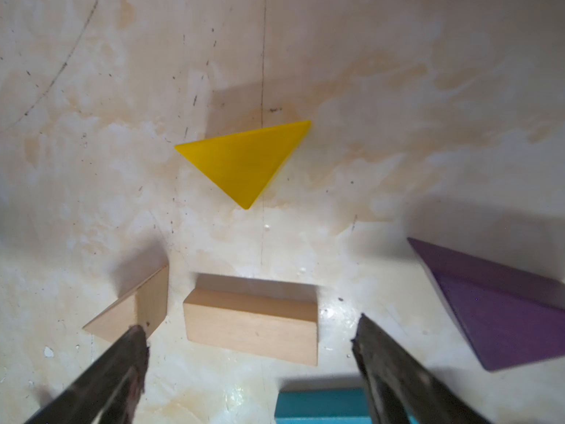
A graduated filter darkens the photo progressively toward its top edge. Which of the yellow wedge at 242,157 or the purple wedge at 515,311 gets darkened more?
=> the yellow wedge
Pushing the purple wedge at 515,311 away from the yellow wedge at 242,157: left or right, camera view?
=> right
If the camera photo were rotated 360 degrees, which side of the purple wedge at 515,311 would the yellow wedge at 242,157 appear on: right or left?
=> left
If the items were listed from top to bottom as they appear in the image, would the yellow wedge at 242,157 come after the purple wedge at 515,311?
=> no
